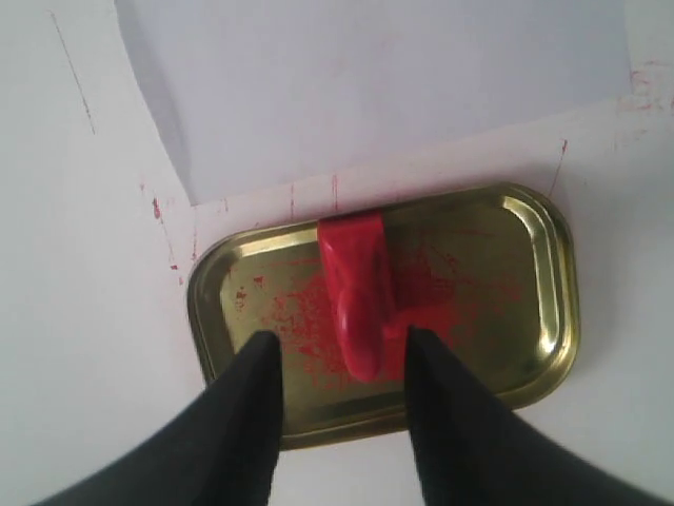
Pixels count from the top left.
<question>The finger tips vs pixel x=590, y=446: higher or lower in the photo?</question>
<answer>higher</answer>
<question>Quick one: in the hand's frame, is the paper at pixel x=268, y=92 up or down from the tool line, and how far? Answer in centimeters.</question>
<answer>5.4 cm up</answer>
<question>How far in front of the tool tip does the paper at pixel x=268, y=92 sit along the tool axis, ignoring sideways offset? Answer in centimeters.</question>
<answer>7.5 cm</answer>
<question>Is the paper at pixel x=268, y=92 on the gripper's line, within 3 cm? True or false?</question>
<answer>false</answer>
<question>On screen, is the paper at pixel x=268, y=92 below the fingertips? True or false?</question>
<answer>false</answer>
